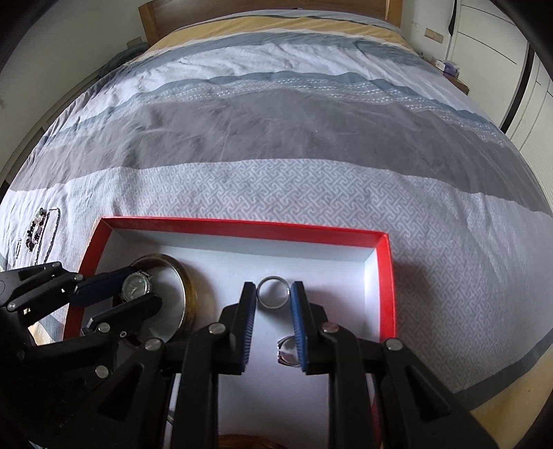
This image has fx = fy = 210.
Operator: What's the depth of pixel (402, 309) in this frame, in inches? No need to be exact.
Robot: Approx. 4 inches
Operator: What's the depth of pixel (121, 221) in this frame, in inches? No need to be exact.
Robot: Approx. 5 inches
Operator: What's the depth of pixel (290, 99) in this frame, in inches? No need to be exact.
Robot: Approx. 9 inches
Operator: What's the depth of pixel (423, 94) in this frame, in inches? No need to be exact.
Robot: Approx. 11 inches
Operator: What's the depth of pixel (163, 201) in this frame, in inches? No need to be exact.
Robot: Approx. 6 inches
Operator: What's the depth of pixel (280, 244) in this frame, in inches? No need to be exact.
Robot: Approx. 5 inches
